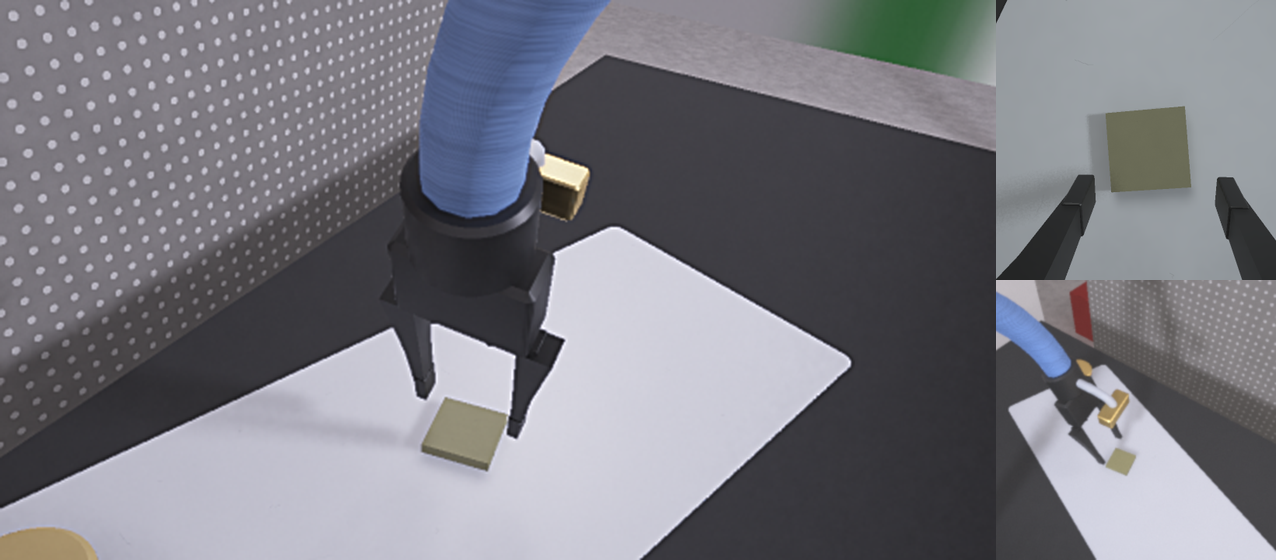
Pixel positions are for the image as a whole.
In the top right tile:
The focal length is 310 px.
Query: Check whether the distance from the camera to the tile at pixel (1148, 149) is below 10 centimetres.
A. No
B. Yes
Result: A. No
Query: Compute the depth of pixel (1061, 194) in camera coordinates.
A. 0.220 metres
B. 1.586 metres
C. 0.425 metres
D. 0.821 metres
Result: A. 0.220 metres
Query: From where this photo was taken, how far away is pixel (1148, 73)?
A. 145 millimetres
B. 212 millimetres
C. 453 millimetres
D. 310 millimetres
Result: B. 212 millimetres
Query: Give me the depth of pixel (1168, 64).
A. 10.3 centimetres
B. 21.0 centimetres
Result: B. 21.0 centimetres
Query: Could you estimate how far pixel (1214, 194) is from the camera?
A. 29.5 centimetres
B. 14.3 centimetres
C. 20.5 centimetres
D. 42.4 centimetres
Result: C. 20.5 centimetres
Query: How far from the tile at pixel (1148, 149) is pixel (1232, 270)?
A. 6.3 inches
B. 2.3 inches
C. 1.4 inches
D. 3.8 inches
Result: D. 3.8 inches
